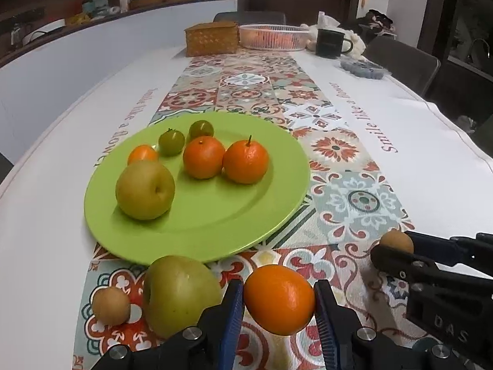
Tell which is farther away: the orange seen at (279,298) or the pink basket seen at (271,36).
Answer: The pink basket
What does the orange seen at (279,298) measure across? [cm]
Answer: 3.4 centimeters
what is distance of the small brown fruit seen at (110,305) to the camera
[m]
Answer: 0.128 meters
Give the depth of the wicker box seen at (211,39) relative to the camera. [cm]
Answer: 59.9 centimeters
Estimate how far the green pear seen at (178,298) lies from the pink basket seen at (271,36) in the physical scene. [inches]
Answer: 31.9 inches
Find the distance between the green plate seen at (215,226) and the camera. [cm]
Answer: 18.7 centimeters
